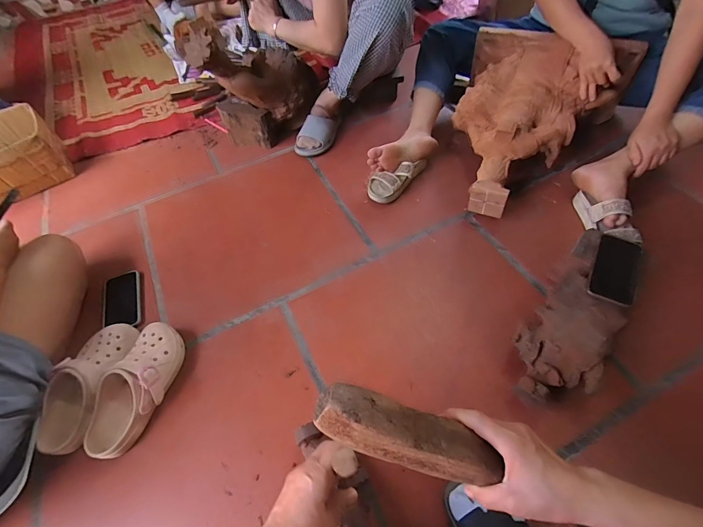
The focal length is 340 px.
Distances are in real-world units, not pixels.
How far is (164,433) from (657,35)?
4.977 feet

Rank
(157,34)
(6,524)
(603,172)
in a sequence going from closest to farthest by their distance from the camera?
(6,524) → (603,172) → (157,34)

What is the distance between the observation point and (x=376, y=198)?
36.61 inches

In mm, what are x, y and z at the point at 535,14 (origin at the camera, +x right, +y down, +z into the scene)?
(554, -748, 1025)

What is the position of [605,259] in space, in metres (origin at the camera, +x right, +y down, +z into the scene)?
(0.523, -0.008, 0.703)

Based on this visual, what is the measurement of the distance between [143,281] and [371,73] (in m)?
0.810

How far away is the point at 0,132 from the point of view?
110.4cm

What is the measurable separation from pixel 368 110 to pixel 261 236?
2.150 feet

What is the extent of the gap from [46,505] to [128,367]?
25.4 centimetres

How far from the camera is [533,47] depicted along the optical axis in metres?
0.927

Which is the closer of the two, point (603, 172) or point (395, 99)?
point (603, 172)

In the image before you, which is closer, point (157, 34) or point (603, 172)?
point (603, 172)

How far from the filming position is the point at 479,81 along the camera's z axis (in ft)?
3.193

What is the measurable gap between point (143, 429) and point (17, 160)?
0.912m

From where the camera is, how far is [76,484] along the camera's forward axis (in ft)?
1.948

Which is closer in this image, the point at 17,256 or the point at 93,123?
the point at 17,256

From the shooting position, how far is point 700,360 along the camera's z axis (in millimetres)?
672

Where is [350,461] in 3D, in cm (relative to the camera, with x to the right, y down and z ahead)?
(-0.1, 21.4, 36.9)

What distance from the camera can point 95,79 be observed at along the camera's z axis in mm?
1488

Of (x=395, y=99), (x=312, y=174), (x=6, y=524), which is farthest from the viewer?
(x=395, y=99)

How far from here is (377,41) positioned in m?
0.829

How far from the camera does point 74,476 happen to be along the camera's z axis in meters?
0.599

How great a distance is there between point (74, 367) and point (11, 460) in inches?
6.85
